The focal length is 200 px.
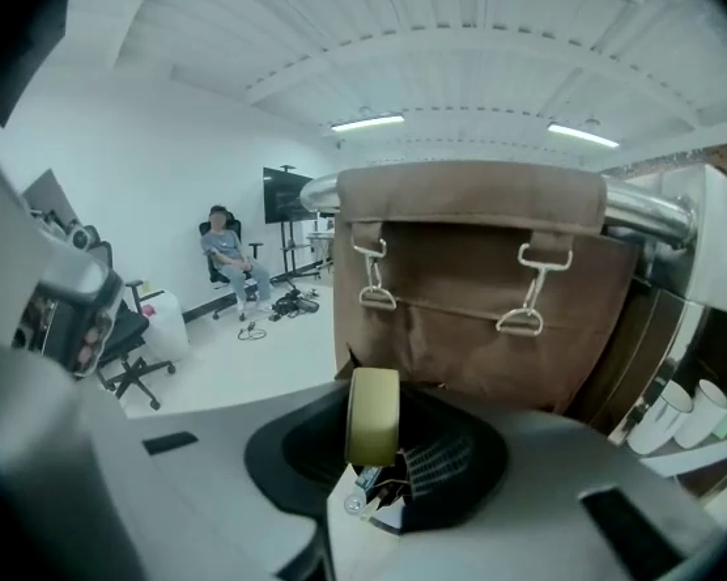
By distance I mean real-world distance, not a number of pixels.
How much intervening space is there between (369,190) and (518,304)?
4.97 inches

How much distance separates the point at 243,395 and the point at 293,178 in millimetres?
3105

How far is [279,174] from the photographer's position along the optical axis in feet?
8.824

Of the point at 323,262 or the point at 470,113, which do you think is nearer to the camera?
the point at 470,113

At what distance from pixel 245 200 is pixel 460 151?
4.178 m

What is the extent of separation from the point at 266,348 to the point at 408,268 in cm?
195.6

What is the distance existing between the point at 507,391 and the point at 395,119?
3523mm

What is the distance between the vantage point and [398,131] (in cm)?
310.4

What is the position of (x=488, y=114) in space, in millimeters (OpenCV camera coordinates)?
(1915, -2756, 2057)

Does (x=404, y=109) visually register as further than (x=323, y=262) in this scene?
No

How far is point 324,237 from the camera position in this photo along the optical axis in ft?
11.607

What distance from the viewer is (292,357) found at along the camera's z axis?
1662 mm

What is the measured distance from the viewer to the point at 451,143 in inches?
122.86

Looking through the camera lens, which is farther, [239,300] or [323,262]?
[323,262]

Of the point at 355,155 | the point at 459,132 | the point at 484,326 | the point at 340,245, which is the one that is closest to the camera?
the point at 484,326

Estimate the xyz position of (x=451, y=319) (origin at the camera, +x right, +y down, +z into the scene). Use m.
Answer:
(0.069, 0.024, 0.145)

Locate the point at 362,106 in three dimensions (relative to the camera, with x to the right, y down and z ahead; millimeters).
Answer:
(-60, -2902, 2402)

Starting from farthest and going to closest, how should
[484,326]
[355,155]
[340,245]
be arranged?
1. [355,155]
2. [340,245]
3. [484,326]

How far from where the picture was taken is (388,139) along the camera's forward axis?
11.248ft

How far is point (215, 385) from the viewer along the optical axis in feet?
4.278

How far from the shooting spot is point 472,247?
0.392 ft

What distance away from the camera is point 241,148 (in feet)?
7.090

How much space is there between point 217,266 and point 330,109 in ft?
9.564
